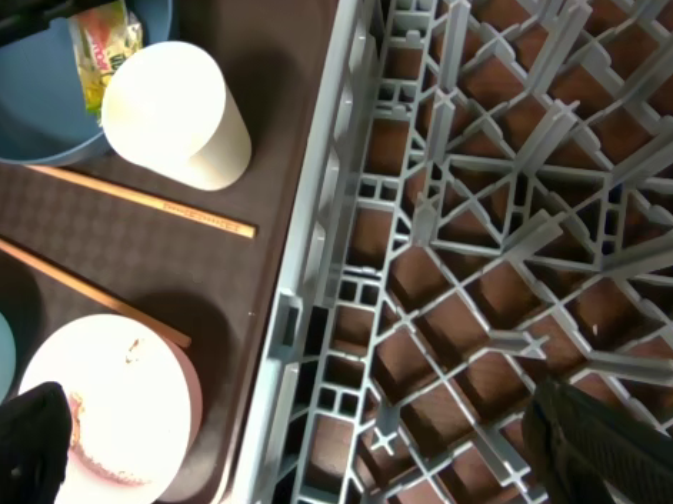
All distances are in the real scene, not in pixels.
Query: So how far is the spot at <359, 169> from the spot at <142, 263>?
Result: 17.3 centimetres.
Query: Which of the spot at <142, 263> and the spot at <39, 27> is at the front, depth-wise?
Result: The spot at <39, 27>.
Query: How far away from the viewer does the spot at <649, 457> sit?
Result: 6.9 centimetres.
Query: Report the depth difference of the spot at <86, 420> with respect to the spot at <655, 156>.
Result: 4.8 centimetres.
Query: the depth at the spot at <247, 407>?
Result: 30.5 centimetres.
